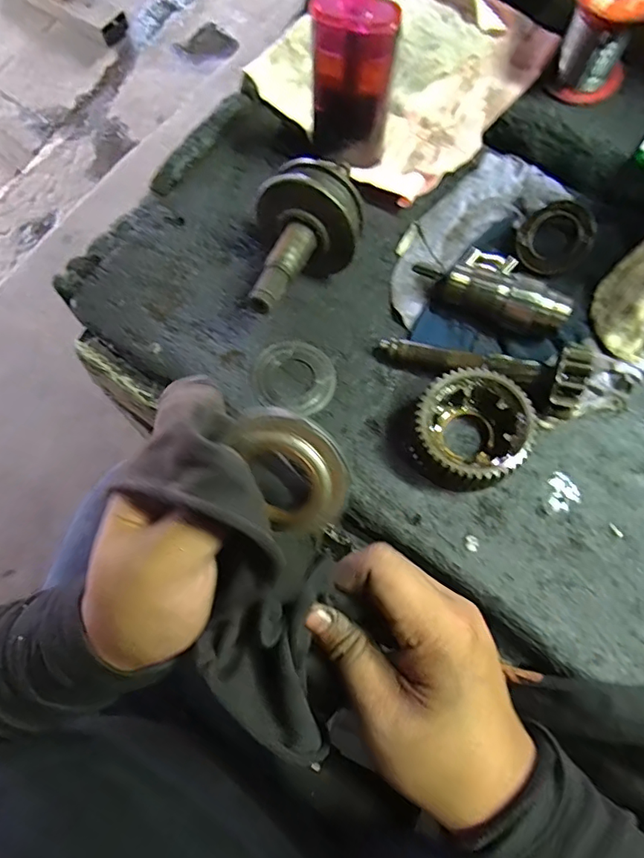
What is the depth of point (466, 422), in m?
0.264
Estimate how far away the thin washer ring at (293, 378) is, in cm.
30.8
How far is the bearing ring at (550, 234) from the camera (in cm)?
29.2
